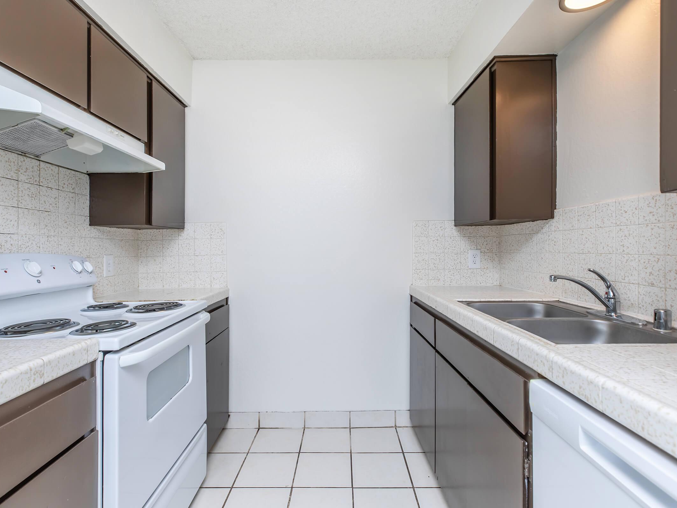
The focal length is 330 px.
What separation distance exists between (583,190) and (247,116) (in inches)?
75.9

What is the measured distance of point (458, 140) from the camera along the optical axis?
209cm

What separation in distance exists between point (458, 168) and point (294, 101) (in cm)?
115

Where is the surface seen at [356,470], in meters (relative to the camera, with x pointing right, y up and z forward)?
(0.09, -1.13, 1.70)

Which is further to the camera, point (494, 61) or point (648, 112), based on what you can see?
point (494, 61)

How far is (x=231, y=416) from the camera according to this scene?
2135mm

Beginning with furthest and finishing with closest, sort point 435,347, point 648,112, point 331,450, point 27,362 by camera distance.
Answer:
point 331,450, point 435,347, point 648,112, point 27,362

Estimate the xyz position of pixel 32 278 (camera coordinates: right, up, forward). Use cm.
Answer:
(-116, -9, 122)

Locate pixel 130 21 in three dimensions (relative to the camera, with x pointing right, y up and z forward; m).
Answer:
(-0.95, 1.06, 1.48)

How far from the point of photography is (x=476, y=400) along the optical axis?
1.12 m

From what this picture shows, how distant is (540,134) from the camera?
1650mm

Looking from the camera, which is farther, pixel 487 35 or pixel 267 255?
pixel 267 255

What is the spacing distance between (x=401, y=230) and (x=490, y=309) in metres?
0.81

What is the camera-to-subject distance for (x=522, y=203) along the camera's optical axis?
1649mm

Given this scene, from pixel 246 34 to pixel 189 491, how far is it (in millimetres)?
2332

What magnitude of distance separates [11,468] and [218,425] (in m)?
1.40

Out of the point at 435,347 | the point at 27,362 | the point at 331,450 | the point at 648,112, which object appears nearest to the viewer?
the point at 27,362

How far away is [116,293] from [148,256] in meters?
0.34

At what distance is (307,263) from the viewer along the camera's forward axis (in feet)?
7.04

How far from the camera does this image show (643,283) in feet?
3.85

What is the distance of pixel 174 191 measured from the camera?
6.52ft

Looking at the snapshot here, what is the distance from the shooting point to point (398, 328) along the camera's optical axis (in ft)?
7.09

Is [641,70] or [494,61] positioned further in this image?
[494,61]
